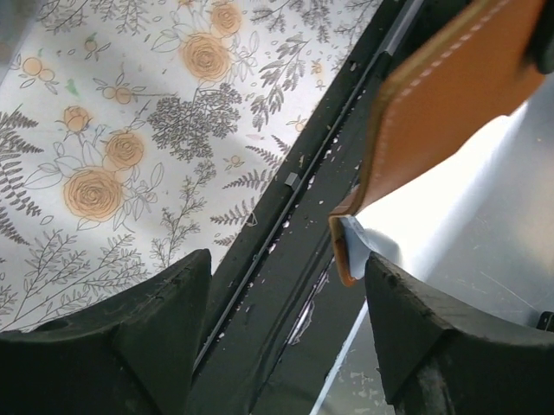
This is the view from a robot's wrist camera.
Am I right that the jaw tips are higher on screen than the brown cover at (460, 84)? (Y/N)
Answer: N
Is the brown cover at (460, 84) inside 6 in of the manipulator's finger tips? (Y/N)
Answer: Y
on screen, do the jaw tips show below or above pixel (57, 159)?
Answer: below
